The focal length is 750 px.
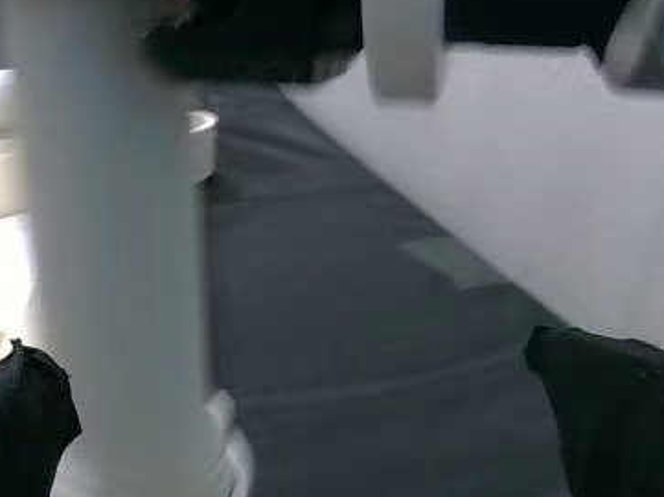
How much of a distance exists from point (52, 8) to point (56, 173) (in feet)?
0.105

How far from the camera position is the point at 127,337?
0.156 meters

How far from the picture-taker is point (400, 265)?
0.416 meters

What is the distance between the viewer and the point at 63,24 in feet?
0.412

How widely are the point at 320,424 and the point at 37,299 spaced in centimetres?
15.0

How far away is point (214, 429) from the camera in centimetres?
18.8

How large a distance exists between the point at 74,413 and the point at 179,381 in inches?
2.55

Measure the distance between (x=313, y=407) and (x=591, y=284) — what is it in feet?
0.514

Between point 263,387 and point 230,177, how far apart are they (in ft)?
0.795

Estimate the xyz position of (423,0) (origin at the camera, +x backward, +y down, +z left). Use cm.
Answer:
(-9.3, -2.9, -1.1)

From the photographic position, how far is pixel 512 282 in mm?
410

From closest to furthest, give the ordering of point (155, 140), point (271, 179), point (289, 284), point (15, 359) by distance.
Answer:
point (15, 359), point (155, 140), point (289, 284), point (271, 179)

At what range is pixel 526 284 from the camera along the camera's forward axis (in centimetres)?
40.3

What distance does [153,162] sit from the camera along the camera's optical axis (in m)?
0.146

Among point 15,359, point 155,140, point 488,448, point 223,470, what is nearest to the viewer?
point 15,359

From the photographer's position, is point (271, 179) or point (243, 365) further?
point (271, 179)

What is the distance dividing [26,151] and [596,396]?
11.0 cm

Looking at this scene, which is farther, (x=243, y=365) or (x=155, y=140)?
(x=243, y=365)

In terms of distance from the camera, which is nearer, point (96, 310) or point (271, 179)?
point (96, 310)

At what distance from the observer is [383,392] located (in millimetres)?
308

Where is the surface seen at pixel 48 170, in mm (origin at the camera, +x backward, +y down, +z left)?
(-142, -15, 55)

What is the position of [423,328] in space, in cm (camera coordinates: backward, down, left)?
(-35.9, 3.8, -4.3)

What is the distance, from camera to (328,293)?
0.379 meters
